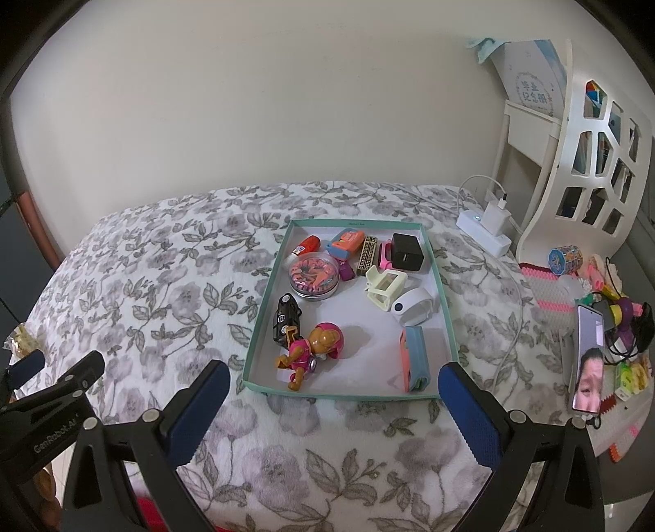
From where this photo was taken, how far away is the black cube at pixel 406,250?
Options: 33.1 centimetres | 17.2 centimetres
33.1 centimetres

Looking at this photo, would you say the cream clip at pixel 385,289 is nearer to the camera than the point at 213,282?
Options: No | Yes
Yes

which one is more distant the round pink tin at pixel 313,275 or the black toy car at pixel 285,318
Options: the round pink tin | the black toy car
the round pink tin

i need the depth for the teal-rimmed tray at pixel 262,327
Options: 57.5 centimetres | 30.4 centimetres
30.4 centimetres

